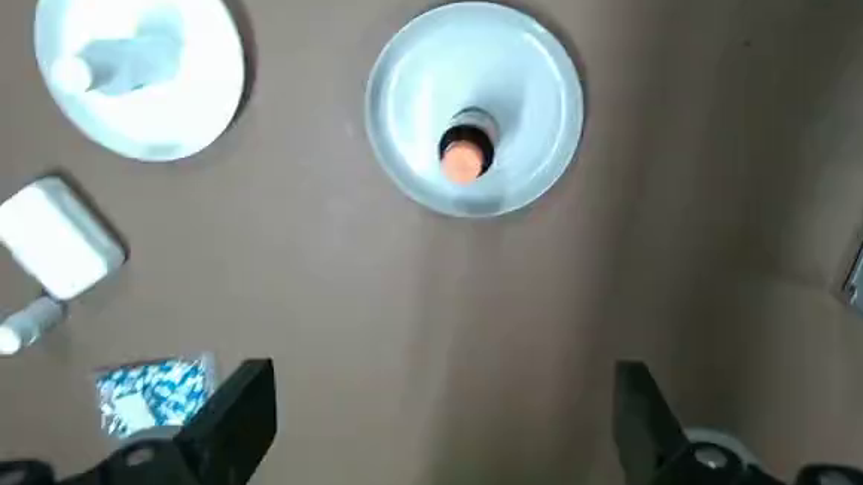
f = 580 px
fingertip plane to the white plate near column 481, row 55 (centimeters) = 35
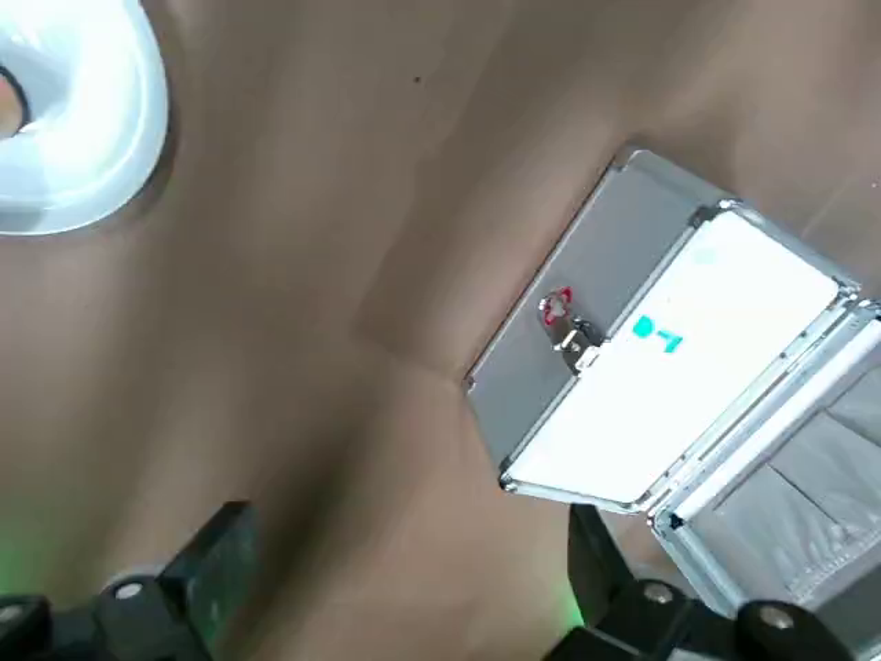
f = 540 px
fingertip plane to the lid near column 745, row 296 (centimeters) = 21
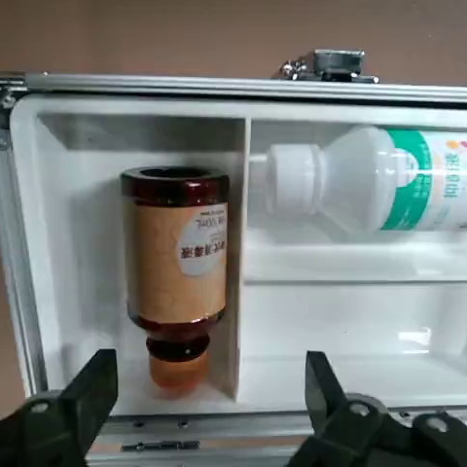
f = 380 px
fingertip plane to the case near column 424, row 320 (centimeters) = 6
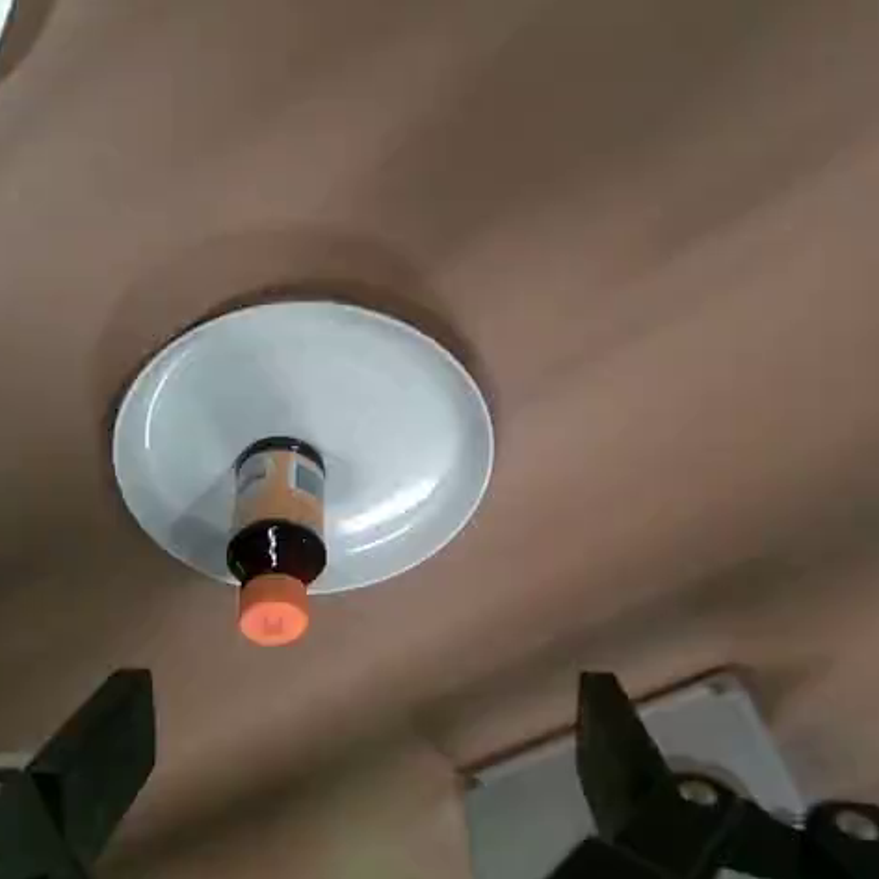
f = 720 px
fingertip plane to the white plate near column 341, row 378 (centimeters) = 20
